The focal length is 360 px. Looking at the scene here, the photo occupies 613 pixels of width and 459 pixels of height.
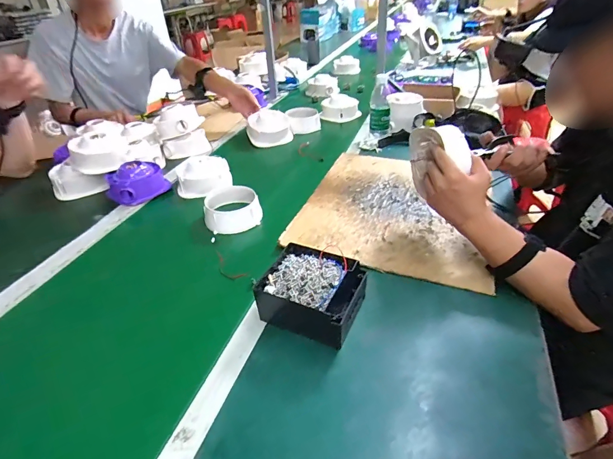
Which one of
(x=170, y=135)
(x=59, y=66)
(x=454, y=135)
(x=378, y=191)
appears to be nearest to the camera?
(x=454, y=135)

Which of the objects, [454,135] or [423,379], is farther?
[454,135]

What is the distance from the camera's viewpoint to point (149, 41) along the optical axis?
4.478ft

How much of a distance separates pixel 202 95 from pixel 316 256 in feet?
3.276

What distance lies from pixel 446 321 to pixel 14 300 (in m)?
0.739

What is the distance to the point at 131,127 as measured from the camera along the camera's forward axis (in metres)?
1.138

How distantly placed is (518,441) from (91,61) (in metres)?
1.620

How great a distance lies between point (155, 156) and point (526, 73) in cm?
244.1

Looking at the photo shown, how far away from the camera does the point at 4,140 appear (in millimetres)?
885

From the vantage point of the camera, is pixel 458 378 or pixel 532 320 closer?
pixel 458 378

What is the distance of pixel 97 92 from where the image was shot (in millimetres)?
1394

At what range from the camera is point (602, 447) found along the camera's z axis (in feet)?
2.538

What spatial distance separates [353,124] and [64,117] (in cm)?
110.4

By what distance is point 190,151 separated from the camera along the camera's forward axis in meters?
1.127

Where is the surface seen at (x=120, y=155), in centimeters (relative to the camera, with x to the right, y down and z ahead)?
(-47.3, -18.9, 92.1)

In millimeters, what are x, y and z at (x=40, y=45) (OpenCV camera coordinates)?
(-907, -628, 1235)

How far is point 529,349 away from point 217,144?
99.2 cm

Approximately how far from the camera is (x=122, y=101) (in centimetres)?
146.6

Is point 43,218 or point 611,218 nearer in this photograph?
point 611,218

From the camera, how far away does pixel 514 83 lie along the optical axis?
7.771 feet

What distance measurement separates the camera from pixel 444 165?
1.978ft

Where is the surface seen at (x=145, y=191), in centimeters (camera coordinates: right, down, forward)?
(-39.9, -9.3, 89.6)

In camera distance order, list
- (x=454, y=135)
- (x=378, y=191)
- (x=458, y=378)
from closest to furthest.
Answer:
(x=458, y=378), (x=454, y=135), (x=378, y=191)
